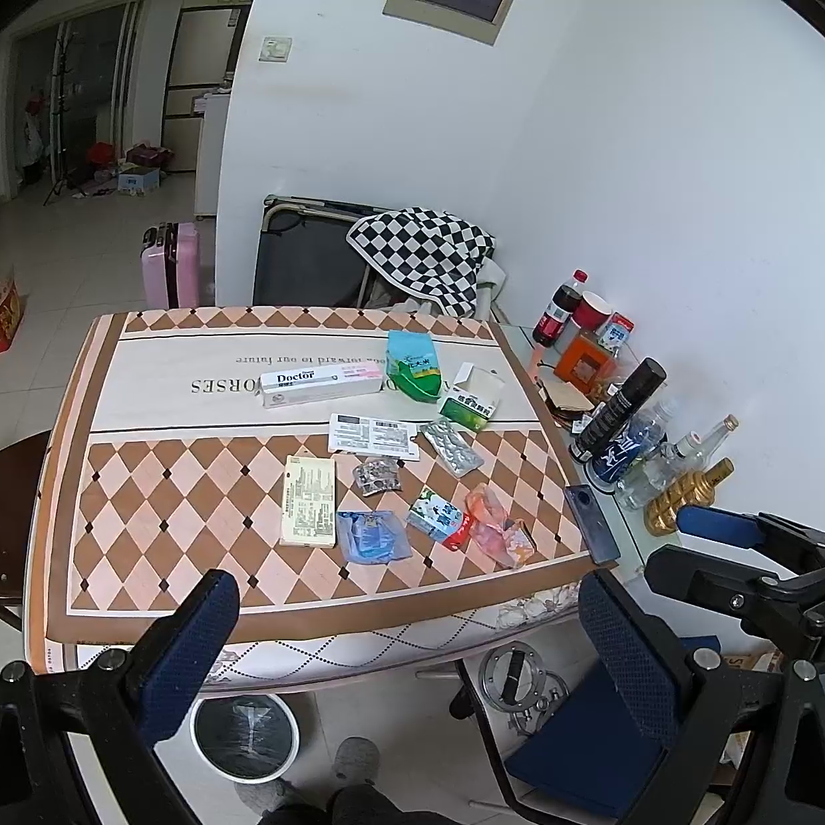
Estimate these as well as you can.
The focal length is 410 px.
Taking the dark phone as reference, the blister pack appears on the left side in the photo.
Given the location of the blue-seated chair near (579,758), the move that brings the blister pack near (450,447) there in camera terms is 24.6 cm right, 57.8 cm down and 14.1 cm back.
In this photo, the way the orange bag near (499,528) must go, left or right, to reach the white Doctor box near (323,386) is left.
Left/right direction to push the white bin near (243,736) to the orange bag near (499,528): right.
